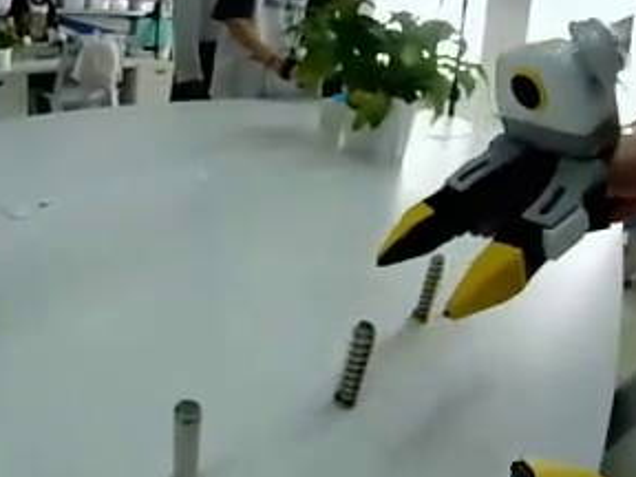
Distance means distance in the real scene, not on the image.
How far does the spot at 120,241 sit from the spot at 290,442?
about 28.3 centimetres
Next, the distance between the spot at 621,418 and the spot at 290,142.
about 80.0 centimetres
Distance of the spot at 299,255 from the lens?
about 46.7 centimetres
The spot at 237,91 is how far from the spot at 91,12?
about 379.5 centimetres
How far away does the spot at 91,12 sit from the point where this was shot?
about 413.5 centimetres
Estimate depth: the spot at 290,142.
about 96.3 centimetres
